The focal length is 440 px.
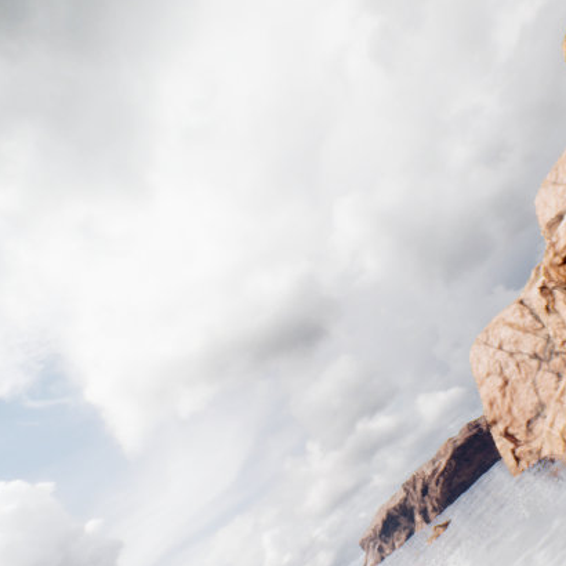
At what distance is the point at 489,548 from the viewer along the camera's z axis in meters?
53.4

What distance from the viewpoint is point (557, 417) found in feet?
230

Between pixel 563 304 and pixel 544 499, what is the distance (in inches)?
1453

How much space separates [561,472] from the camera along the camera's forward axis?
58.0 m

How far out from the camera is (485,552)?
5327 cm

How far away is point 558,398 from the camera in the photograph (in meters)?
72.8

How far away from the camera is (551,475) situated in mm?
61184

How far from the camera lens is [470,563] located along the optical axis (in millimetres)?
54476

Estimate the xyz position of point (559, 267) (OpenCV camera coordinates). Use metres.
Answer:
(47.58, -2.07, 74.04)

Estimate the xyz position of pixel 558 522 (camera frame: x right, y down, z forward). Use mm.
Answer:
(28661, 24992, 41421)

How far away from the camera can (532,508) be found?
53.9 metres

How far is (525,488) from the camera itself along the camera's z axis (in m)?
68.2

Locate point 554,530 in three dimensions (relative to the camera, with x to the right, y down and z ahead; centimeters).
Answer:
(2754, 2521, 4031)
